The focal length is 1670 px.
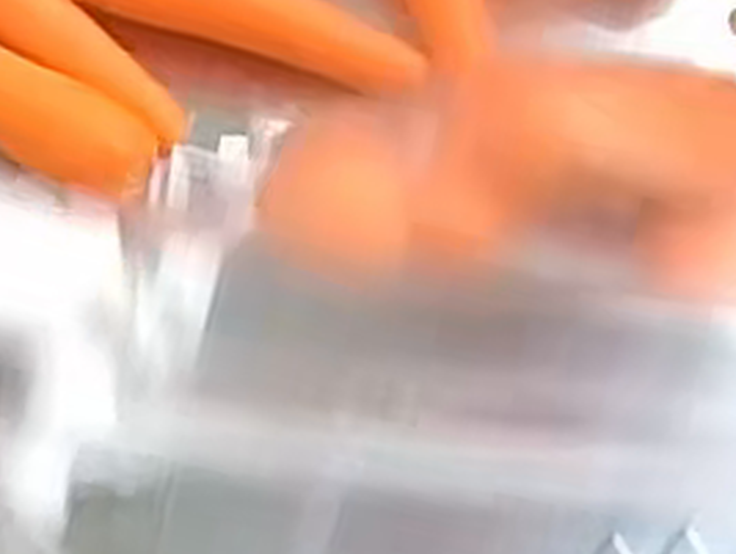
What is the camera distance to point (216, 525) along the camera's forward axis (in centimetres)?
48.2

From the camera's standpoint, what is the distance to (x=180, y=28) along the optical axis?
709 millimetres

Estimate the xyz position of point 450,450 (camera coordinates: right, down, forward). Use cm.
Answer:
(2.4, 5.0, 49.7)

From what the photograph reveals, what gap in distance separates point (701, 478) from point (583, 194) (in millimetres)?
97

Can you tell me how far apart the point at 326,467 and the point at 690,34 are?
1.052 ft

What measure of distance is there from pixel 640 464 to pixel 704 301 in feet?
0.189

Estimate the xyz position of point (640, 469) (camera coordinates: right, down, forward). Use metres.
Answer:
(0.078, 0.055, 0.495)

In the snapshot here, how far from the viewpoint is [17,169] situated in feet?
2.198

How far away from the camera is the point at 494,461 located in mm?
495

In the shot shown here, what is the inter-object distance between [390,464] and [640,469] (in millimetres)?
72

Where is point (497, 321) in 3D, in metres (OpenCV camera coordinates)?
(0.039, 0.013, 0.520)

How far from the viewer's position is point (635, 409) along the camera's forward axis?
1.656 ft

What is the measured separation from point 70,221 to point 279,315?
160 millimetres

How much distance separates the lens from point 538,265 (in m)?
0.527

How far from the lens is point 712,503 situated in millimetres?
490

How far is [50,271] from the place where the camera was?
25.16 inches

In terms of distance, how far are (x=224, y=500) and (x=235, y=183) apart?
112 mm

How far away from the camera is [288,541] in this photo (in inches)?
18.87
